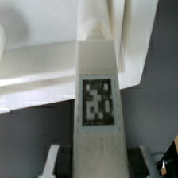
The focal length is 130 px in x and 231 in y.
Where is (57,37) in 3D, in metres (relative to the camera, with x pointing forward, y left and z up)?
(0.155, 0.040, 0.035)

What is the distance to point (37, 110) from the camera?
23.1cm

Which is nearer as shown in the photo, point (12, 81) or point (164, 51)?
point (12, 81)

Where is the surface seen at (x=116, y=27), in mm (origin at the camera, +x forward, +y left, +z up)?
(122, -25, 33)

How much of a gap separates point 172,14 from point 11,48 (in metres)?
0.198

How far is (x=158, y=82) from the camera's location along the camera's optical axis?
0.690 ft

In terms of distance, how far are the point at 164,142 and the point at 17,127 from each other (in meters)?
0.363

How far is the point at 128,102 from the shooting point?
0.235 m

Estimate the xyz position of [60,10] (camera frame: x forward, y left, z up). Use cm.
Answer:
(13.9, 3.3, 4.8)

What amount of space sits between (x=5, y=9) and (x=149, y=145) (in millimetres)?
354

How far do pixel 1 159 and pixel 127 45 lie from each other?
0.364 metres

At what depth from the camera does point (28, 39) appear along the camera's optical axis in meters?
0.155

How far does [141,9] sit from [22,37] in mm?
134

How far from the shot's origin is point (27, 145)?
30.0 centimetres

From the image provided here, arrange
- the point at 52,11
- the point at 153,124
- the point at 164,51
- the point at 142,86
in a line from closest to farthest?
the point at 52,11, the point at 164,51, the point at 142,86, the point at 153,124

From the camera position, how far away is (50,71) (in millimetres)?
149

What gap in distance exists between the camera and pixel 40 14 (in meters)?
0.140

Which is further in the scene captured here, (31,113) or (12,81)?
(31,113)

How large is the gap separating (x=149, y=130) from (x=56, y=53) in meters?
0.244

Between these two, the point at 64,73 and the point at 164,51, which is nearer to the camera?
the point at 64,73

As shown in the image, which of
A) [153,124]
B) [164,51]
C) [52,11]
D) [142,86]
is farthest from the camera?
[153,124]

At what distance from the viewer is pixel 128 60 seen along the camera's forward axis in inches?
5.63

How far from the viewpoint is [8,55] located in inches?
6.27
